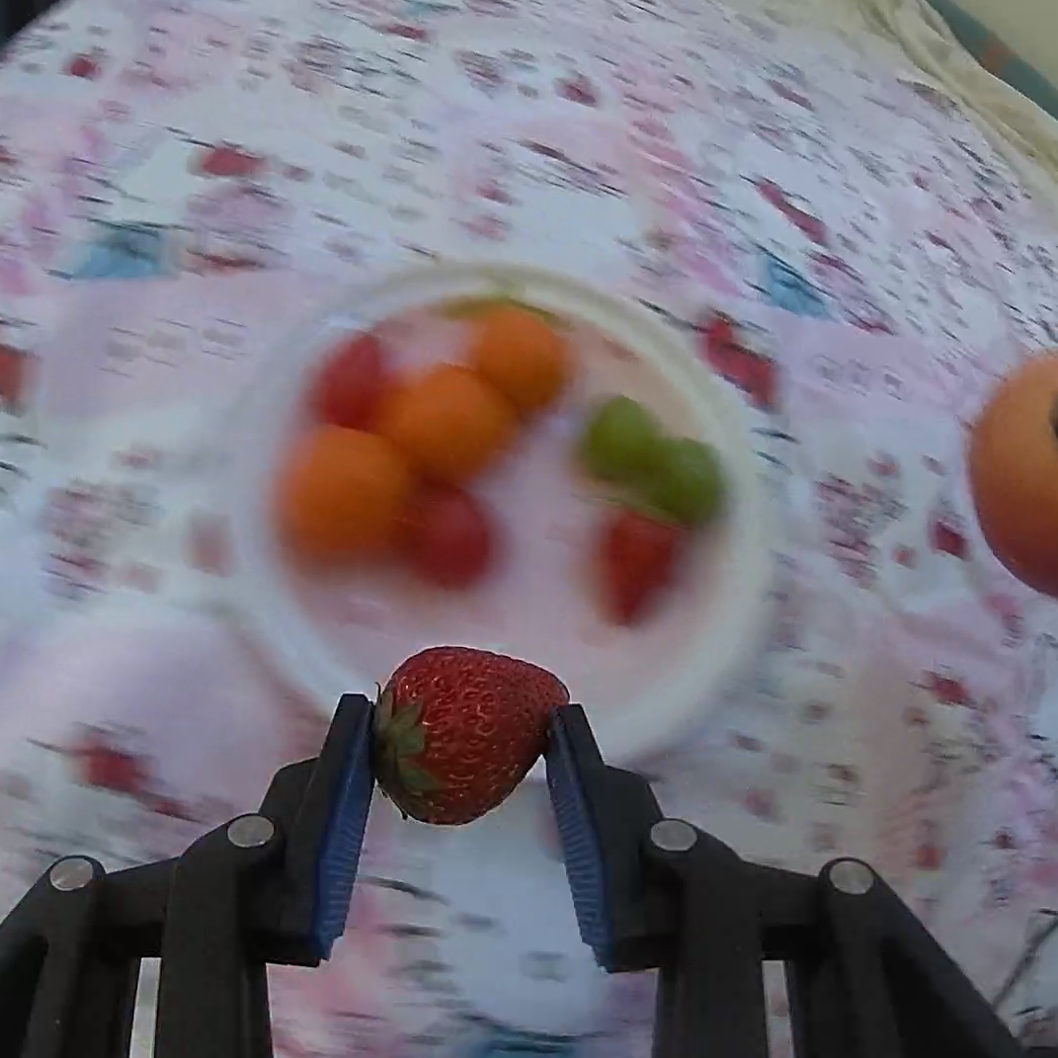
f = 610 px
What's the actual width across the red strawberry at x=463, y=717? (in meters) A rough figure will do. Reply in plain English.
For the red strawberry at x=463, y=717, the width is 0.03 m.

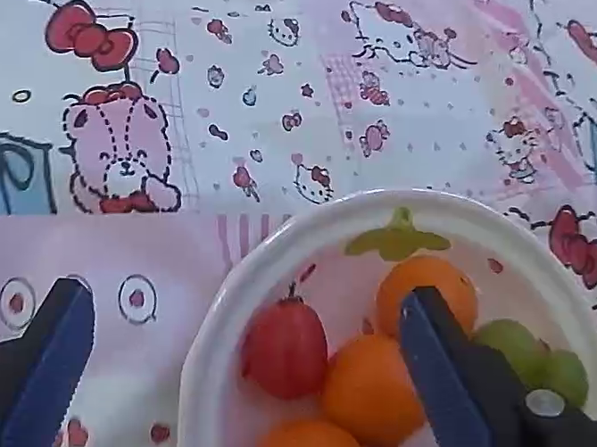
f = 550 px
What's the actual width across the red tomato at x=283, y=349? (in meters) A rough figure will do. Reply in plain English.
For the red tomato at x=283, y=349, the width is 0.03 m.

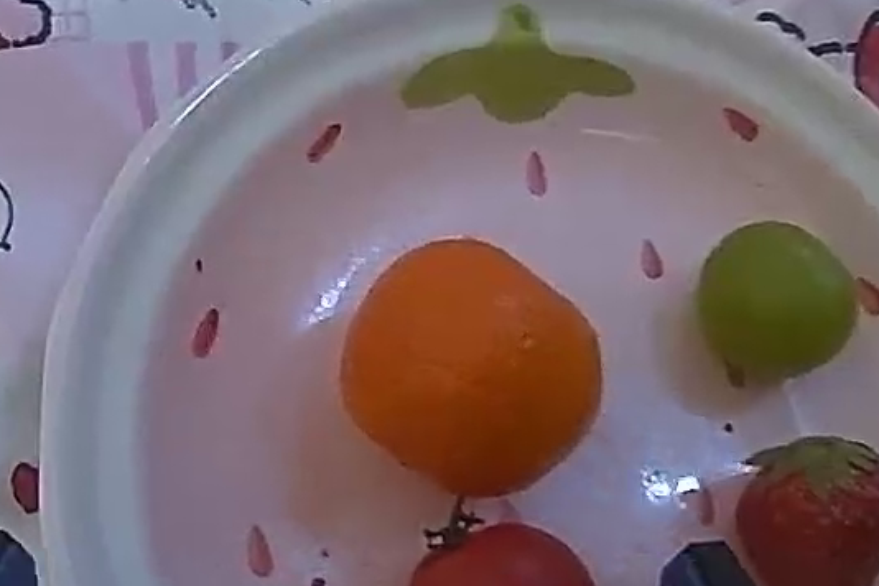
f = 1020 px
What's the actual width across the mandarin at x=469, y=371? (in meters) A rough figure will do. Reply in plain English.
For the mandarin at x=469, y=371, the width is 0.04 m.

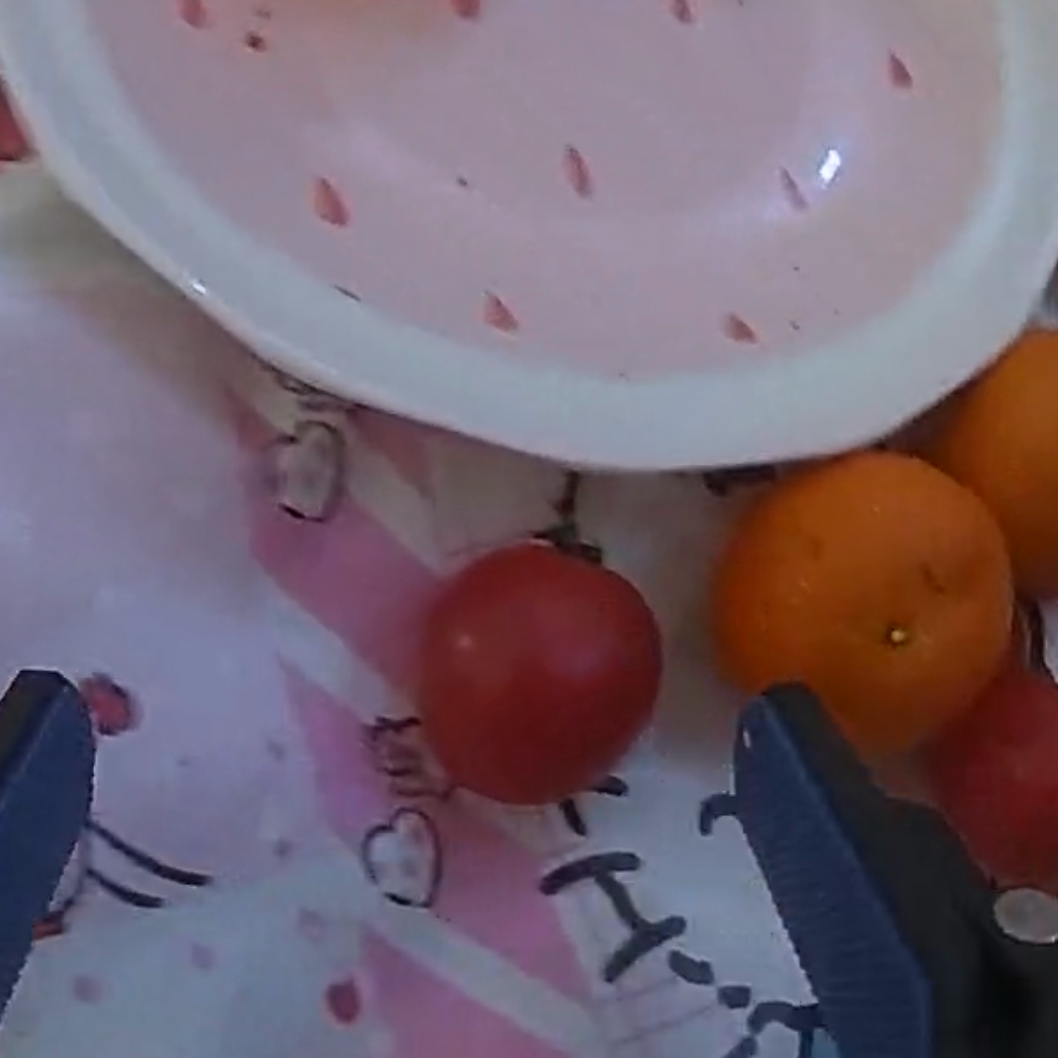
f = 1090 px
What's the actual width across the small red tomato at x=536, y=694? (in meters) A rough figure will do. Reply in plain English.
For the small red tomato at x=536, y=694, the width is 0.03 m.

